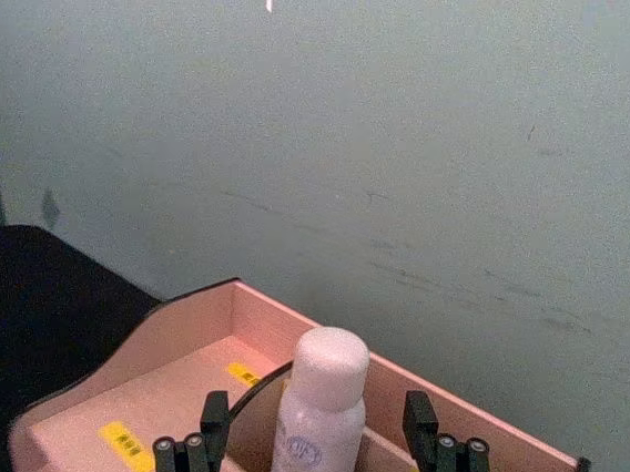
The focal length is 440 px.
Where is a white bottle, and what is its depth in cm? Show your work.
Position in the image: (322, 416)
Edge pixels: (279, 408), (365, 418)
Span in the image = √((365 - 279)² + (418 - 408)²) = 87 px
Actual span ≈ 4.3 cm
Distance = focal length · actual span / span in the image = 440 · 4.3 / 87 = 21.7 cm
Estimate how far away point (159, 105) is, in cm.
50.5
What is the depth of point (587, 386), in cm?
30.2
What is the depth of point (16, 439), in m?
0.27
